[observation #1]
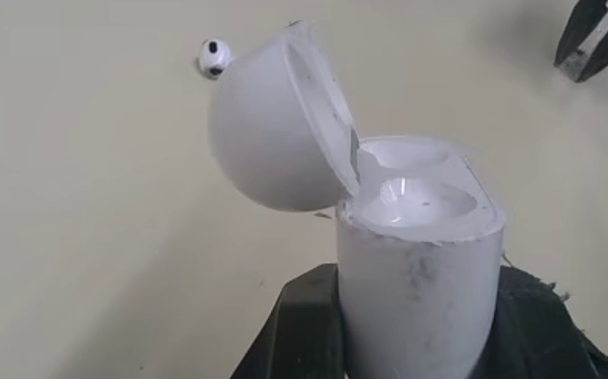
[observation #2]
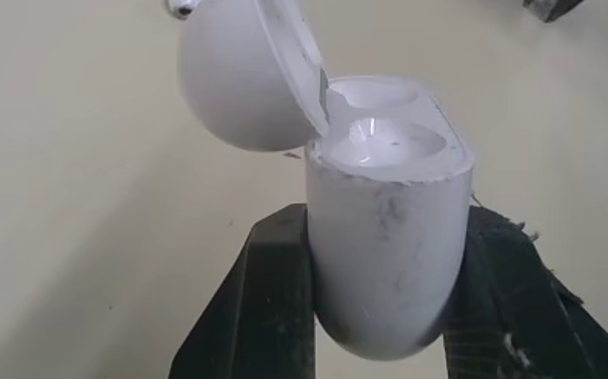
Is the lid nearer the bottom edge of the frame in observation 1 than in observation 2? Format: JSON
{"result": "yes"}

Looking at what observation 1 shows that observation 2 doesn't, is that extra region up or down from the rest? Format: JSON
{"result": "up"}

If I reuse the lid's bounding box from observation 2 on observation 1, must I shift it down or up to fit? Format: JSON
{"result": "down"}

